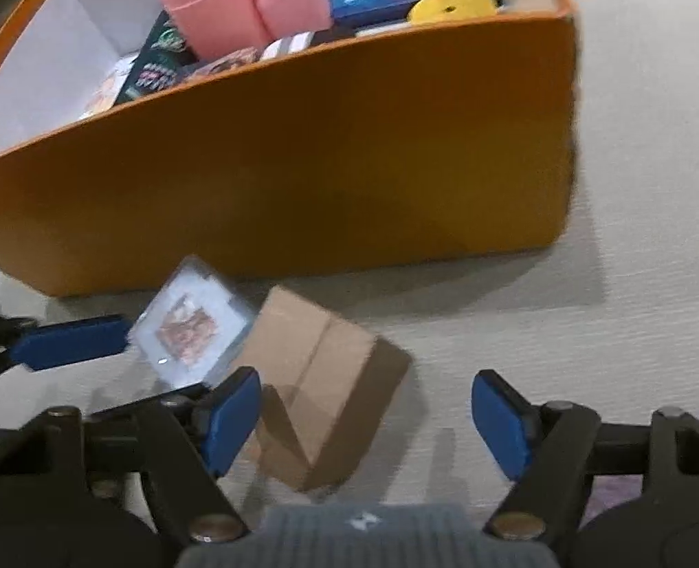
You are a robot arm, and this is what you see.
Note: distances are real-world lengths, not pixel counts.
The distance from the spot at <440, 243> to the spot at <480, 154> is 5.4cm.
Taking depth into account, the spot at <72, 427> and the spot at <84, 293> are 23.0cm apart.
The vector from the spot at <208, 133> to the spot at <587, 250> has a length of 15.2cm.
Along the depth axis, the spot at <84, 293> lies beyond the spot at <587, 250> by 8.3cm.
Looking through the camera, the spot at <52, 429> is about 7.6cm away.
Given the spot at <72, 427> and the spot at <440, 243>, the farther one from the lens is the spot at <440, 243>.
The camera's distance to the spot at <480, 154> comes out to 15.5cm.
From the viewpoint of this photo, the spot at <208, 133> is 15.5cm away.
